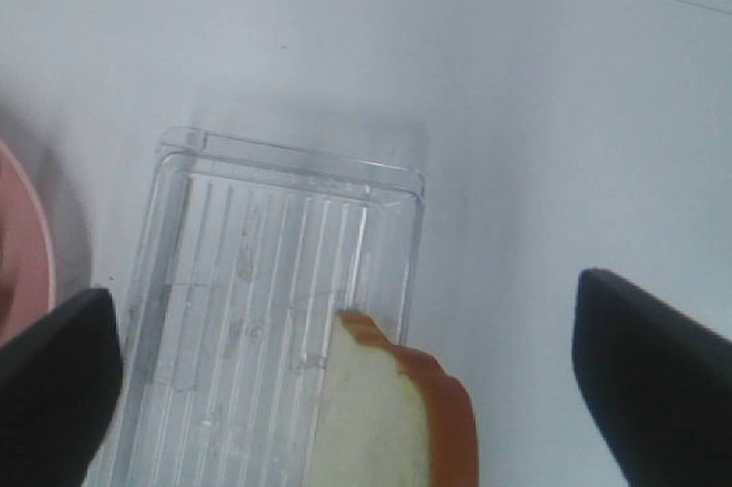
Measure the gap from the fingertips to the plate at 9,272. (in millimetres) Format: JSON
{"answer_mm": 257}
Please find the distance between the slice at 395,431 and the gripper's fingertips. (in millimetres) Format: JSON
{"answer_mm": 158}
